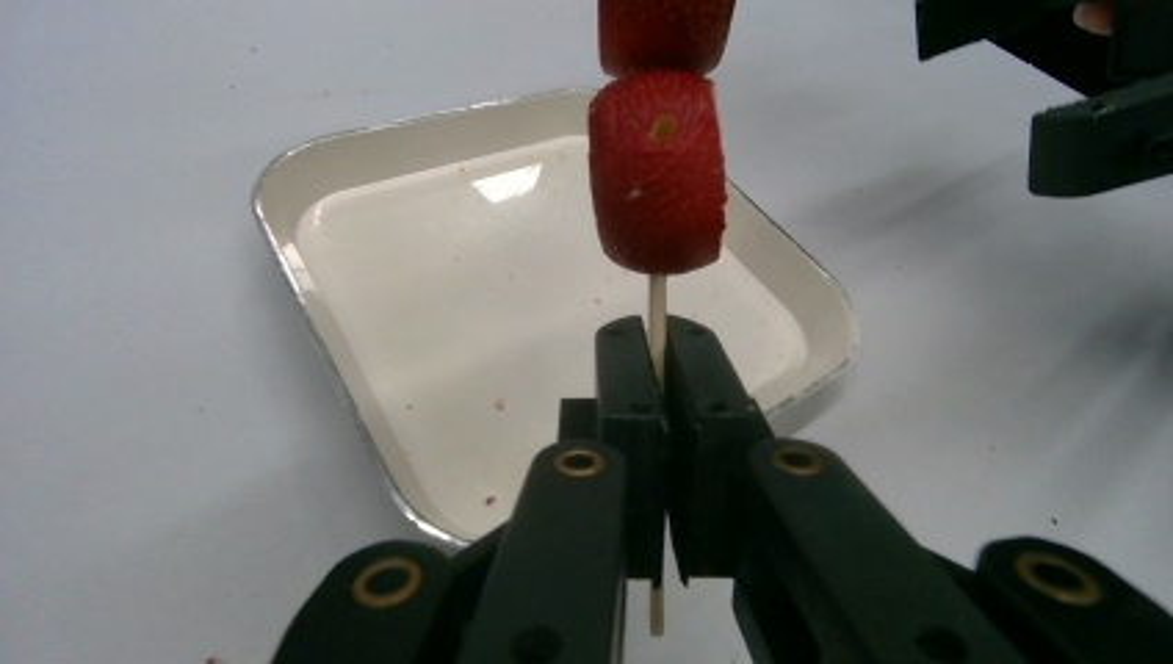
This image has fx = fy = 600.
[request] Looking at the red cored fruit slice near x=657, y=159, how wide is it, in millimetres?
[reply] around 18 mm
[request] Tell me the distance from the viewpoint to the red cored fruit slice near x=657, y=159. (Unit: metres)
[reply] around 0.077 m
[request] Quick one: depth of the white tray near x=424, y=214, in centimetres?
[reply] around 20.4 cm
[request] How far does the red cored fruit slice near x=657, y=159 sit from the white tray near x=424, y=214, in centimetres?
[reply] around 14.3 cm
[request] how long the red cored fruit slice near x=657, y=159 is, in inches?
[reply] around 1.0 in
